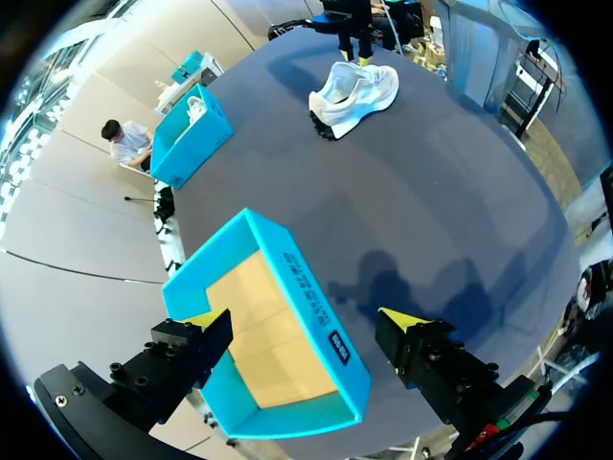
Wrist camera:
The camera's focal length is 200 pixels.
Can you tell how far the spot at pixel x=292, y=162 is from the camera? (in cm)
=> It's about 47.5 centimeters away.
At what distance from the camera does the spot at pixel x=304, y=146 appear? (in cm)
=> Roughly 47.4 centimeters from the viewpoint.
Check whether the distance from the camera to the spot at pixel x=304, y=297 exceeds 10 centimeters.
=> Yes
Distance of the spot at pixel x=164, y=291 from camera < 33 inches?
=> Yes
